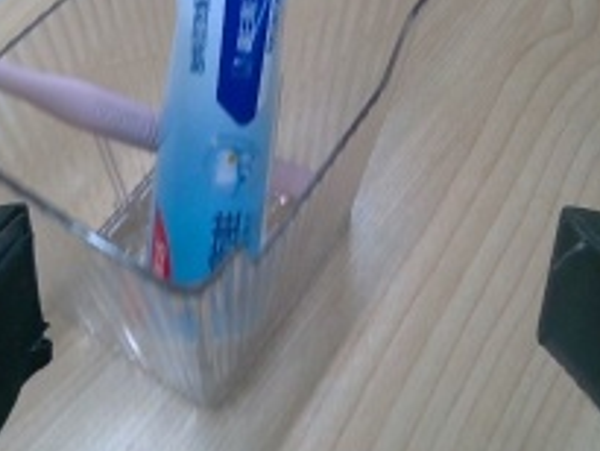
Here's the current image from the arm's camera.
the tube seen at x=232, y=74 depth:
15.4 cm
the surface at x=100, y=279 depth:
14.2 cm
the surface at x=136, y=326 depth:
16.4 cm
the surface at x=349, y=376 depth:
22.1 cm
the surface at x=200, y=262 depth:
17.2 cm
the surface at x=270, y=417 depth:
21.1 cm
